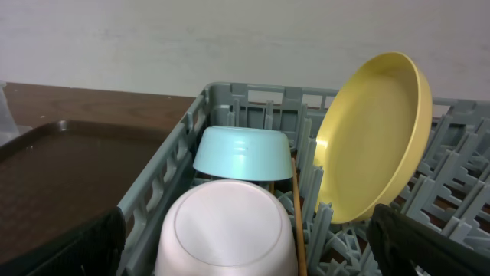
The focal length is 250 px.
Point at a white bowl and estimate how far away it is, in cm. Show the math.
Pixel: (227, 236)
Opposite edges: (162, 228), (291, 228)
Size in pixels = 291 - 162 = 129 px
Physical size ≈ 9.5 cm
Distance from the camera = focal length * physical size / size in pixels = 250 * 9.5 / 129 = 18.4 cm
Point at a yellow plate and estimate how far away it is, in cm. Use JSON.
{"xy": [375, 129], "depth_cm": 26.5}
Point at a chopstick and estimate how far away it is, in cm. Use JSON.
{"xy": [300, 238], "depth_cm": 26.1}
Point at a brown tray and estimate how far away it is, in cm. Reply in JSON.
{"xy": [73, 163], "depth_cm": 38.5}
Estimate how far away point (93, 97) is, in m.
0.62
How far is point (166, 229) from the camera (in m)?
0.18
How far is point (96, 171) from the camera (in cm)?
37.2
